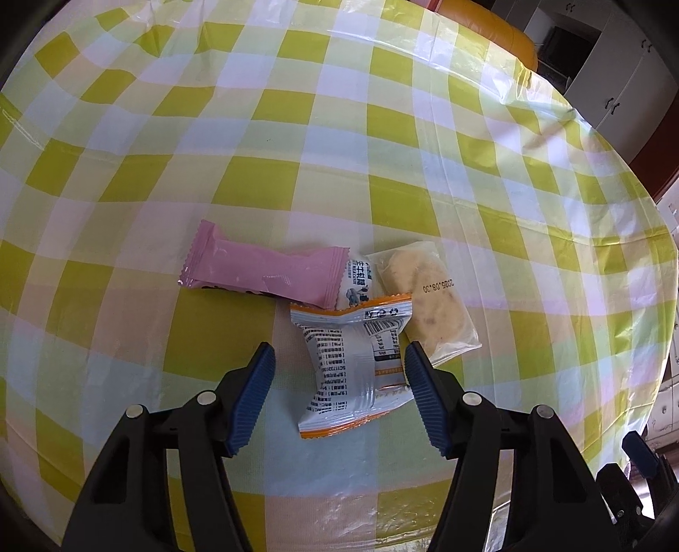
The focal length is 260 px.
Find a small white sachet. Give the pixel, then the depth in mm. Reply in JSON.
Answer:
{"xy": [359, 284], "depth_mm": 138}

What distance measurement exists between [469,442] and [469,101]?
1.301 feet

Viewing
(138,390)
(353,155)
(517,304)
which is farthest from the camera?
(353,155)

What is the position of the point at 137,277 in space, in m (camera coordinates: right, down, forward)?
(-0.124, -0.003, 0.124)

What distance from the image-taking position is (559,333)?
0.18m

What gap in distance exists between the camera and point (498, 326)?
0.17 m

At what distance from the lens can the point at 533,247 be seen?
22.0 cm

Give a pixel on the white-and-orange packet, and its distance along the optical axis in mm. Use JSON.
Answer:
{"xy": [354, 367], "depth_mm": 102}

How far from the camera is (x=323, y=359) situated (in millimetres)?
106

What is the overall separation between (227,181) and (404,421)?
19.5cm

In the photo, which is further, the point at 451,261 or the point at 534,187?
the point at 534,187

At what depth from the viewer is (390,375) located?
104 mm

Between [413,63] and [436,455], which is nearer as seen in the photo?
[436,455]

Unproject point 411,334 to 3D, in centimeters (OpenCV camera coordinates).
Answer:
(3.7, 2.7, 13.3)

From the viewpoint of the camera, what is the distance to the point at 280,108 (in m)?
0.21

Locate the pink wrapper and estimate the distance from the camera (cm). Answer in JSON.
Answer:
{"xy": [263, 271], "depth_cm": 12.5}

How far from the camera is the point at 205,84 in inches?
7.85

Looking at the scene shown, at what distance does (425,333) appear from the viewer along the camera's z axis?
13.1cm

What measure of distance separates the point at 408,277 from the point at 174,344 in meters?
0.14

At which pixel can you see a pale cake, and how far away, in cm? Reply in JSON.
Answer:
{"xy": [429, 299], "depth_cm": 14.0}

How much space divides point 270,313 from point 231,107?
21.8cm
